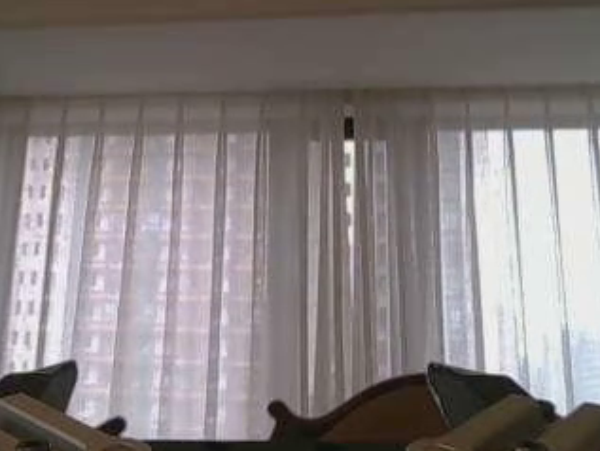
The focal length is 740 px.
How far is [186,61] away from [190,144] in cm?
54.0

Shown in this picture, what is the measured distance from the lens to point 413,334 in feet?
10.45

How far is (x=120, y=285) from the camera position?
325.3cm

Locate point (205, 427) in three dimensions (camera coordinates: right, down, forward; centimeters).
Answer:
(-39.6, 83.4, 306.1)

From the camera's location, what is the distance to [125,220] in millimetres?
3322

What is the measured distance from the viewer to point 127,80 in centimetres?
316.5

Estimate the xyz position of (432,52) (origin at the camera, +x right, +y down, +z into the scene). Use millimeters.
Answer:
(497, -661, 2870)

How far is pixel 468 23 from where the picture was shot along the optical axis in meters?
2.62

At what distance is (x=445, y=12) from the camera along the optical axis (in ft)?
8.30

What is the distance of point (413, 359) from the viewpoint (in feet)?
10.21

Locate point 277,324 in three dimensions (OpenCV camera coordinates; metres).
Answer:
(-0.104, 0.424, 3.196)

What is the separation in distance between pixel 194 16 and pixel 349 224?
118.7cm

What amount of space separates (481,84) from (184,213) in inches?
54.89

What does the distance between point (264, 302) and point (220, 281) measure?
0.695ft

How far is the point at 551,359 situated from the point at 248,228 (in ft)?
4.46

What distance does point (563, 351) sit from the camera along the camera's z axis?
10.302 feet

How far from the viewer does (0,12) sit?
2.60 m

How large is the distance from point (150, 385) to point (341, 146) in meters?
1.35
